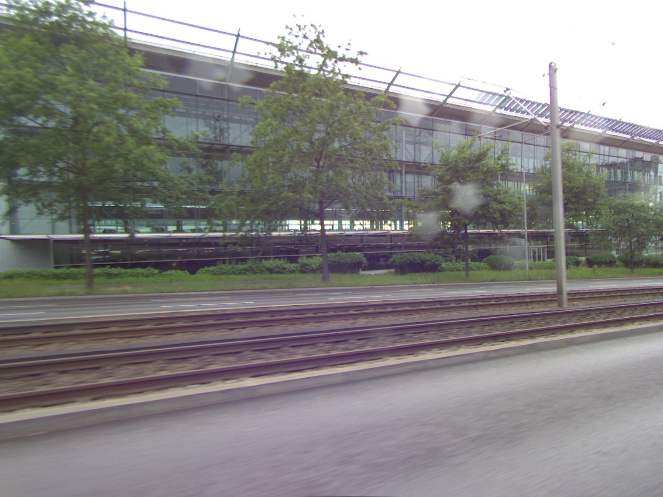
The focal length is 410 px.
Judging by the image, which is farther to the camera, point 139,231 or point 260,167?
point 139,231

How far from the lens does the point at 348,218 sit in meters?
25.3

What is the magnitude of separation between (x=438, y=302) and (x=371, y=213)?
486 inches

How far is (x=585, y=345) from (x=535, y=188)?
32504 millimetres

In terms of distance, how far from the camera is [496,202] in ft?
89.9

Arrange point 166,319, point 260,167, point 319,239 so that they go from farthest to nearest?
1. point 319,239
2. point 260,167
3. point 166,319

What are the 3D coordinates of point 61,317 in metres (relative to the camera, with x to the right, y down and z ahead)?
(-6.04, 1.50, 9.46)

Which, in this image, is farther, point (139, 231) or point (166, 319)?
point (139, 231)

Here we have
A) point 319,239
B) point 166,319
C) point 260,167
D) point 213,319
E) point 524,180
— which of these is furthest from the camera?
point 524,180

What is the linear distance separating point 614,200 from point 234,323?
4517cm

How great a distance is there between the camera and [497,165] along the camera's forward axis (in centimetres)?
2855

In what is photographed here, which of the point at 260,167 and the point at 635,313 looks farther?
the point at 260,167

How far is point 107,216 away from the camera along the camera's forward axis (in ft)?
104

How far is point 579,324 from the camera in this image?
8681 mm

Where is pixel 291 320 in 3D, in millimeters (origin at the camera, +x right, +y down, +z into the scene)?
(-905, 1588, 9346)

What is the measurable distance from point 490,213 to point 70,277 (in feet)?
87.5

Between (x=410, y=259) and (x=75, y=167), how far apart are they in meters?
24.8

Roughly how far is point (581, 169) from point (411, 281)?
62.7 feet

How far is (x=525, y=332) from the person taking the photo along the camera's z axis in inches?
306

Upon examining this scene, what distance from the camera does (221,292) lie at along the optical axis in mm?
19189

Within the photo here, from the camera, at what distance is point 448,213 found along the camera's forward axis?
28.6 metres

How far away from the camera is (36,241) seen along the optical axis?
102 feet

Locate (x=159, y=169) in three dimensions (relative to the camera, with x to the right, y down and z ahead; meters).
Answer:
(-8.44, -3.72, 20.54)
